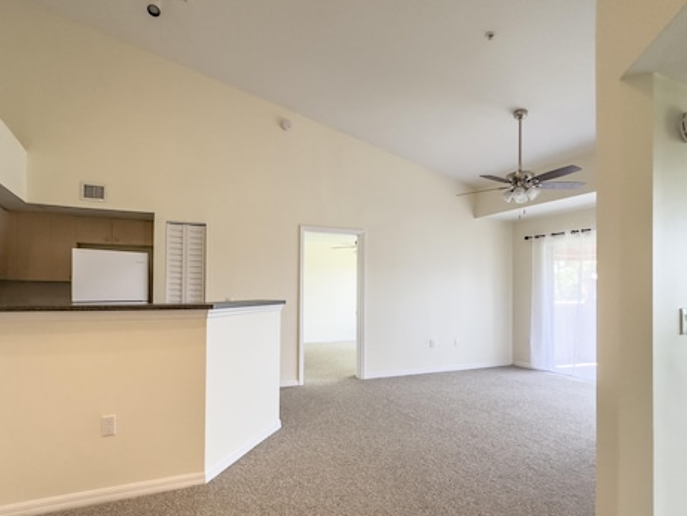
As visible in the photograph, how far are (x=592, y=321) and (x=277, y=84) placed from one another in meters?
5.22

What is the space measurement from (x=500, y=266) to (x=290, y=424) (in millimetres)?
4794

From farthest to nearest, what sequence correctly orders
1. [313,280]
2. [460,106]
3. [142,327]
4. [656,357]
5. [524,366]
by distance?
[313,280] → [524,366] → [460,106] → [142,327] → [656,357]

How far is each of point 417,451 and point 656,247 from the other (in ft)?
6.74

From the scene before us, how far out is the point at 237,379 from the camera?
2.66 m

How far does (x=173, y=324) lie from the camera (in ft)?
7.27

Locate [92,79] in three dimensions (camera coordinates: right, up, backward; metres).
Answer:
(-2.64, 1.85, -3.96)

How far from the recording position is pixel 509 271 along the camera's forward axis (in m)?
6.91

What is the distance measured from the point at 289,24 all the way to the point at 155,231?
2432mm

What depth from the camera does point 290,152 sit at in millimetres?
5025

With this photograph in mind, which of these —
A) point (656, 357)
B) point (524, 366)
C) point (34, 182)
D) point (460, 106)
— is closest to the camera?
point (656, 357)

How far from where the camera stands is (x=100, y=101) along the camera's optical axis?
397 centimetres

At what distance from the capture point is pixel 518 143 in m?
5.07

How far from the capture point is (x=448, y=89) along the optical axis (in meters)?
4.17

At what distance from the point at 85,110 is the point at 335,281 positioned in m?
6.88

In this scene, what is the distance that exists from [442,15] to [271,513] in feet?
11.8

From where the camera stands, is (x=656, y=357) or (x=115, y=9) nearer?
(x=656, y=357)

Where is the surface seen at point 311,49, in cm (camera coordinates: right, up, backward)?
(-33, 193, -381)

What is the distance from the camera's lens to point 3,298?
3945 mm

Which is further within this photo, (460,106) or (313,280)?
(313,280)

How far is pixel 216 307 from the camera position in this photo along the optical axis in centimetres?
235

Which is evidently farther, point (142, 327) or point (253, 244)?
point (253, 244)

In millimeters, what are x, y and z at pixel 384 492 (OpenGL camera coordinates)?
(235, -1420, -2256)
